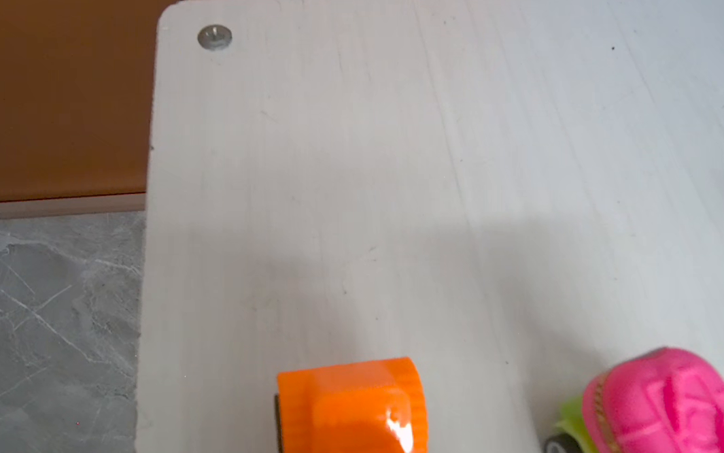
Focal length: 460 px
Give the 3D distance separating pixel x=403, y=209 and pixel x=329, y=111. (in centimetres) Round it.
4 centimetres
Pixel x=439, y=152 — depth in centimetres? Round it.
15 centimetres
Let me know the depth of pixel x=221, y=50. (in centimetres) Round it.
17 centimetres
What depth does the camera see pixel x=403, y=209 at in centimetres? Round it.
14 centimetres
